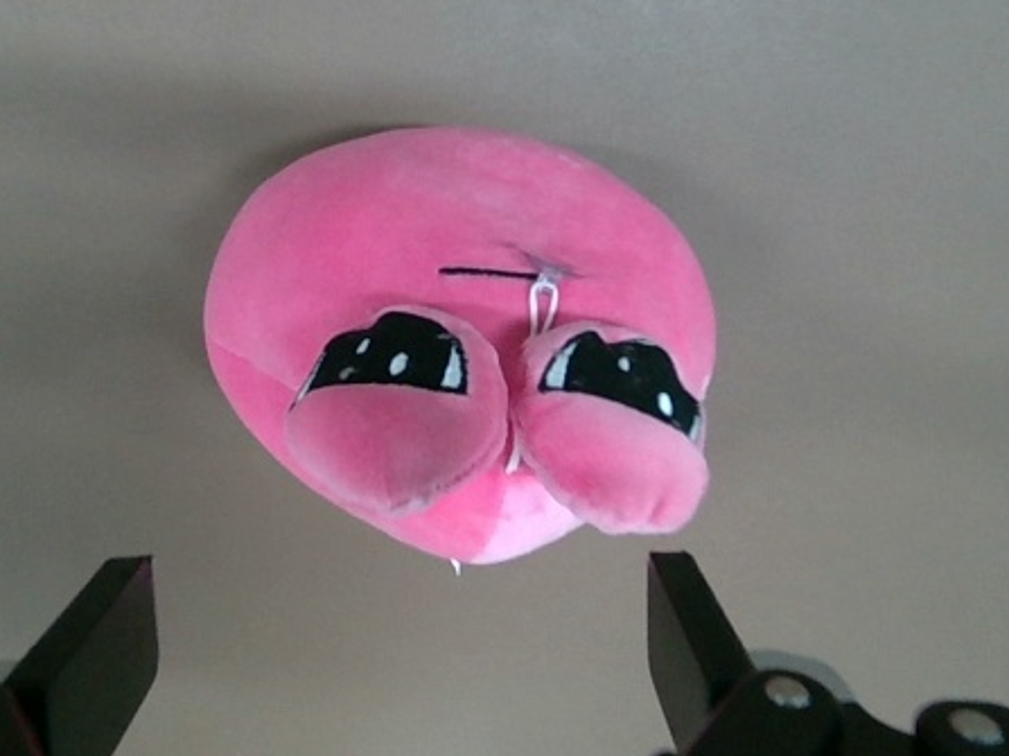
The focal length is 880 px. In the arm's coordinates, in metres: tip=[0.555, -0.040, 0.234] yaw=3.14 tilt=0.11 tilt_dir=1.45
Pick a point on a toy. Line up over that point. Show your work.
Toy: at (461, 326)
Spot straight below the gripper: (413, 460)
Gap right in the image ≈ 0.011 m
Gap up in the image ≈ 0.022 m
Image right, in the arm's axes = (cos(yaw), sin(yaw)) = (cos(3.14), sin(3.14)) = (-1.000, 0.002)
Image up, in the arm's axes = (-sin(yaw), cos(yaw)) = (-0.002, -1.000)
Move = gap right · image right + gap up · image up = 0.011 · (-1.000, 0.002) + 0.022 · (-0.002, -1.000) = (-0.011, -0.022) m
New position = tip + move = (0.555, -0.040) + (-0.011, -0.022) = (0.544, -0.062) m
Length of the move = √((-0.011)² + (-0.022)²) = 0.025 m
Lined up already (within 0.02 m)? 0.025 ≥ 0.02, so no
